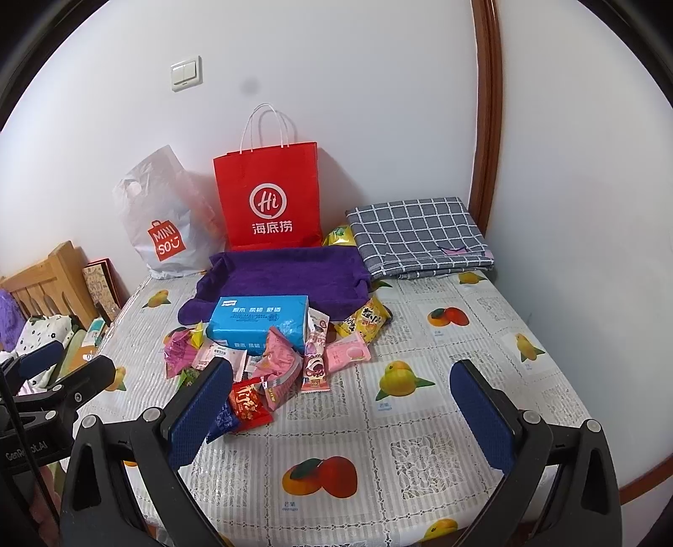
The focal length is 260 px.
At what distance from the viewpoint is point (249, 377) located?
331 mm

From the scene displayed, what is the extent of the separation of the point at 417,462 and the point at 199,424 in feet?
0.872

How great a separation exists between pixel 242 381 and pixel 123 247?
0.741 metres

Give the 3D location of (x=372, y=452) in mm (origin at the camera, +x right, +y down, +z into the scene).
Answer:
(34, 193, 255)

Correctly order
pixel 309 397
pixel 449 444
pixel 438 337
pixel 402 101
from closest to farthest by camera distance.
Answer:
pixel 449 444 < pixel 309 397 < pixel 438 337 < pixel 402 101

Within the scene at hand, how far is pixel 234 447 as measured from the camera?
0.253 metres

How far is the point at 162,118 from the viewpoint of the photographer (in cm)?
44.8

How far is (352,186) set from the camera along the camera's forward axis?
0.651 metres

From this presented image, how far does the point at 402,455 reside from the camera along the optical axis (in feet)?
0.819

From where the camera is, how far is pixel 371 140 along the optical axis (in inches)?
22.90

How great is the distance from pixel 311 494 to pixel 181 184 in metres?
0.614

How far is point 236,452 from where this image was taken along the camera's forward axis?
0.248m

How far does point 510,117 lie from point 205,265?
88.1 cm

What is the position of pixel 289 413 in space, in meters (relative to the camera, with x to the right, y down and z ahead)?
(-0.068, 0.163, 0.298)

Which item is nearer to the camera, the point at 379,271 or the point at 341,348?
the point at 341,348

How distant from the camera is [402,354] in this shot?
0.381 metres

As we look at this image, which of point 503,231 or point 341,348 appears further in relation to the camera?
point 503,231

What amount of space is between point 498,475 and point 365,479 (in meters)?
0.162

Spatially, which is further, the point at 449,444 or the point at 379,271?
the point at 379,271

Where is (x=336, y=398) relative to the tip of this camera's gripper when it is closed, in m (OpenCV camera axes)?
(-0.010, 0.112, 0.191)

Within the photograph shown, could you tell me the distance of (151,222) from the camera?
0.476m

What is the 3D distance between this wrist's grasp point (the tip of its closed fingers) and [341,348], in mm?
245

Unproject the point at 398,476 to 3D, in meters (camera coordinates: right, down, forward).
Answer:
(0.062, 0.213, 0.227)

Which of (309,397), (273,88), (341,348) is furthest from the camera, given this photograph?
(273,88)

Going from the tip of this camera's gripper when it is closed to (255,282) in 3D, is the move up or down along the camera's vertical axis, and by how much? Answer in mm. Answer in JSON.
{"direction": "up", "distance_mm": 46}

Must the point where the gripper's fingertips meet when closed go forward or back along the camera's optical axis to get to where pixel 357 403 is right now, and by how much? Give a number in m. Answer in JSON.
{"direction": "forward", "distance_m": 0.183}

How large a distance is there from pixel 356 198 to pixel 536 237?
1.578 feet
